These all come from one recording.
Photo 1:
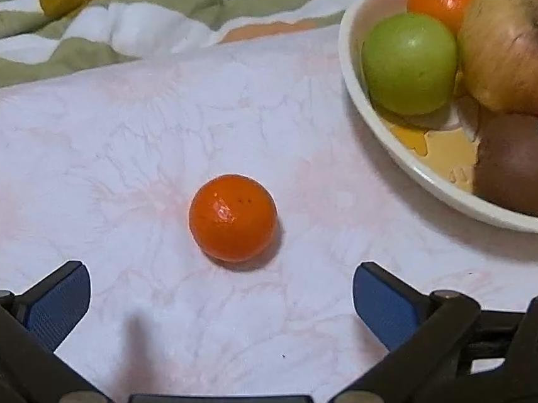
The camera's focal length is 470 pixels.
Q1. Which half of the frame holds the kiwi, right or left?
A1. right

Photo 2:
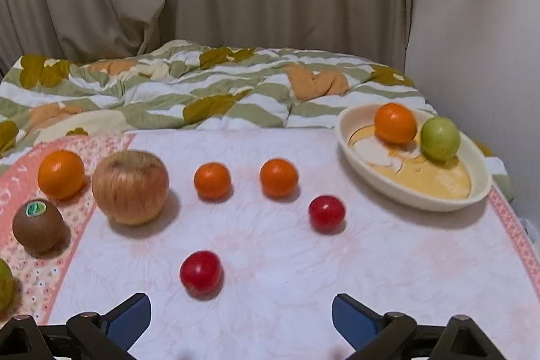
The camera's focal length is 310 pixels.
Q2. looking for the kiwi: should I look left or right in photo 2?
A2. left

